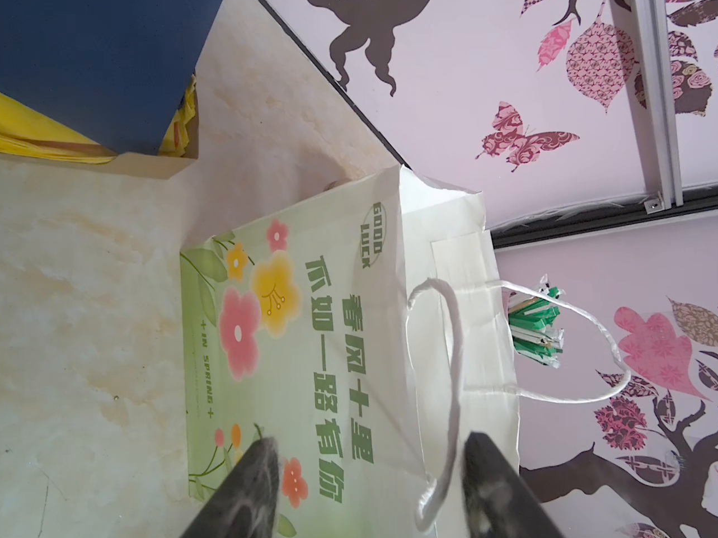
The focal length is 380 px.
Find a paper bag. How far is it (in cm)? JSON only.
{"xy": [300, 332], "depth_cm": 24.6}
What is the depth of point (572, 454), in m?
0.71
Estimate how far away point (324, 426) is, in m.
0.23
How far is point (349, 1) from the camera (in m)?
0.55
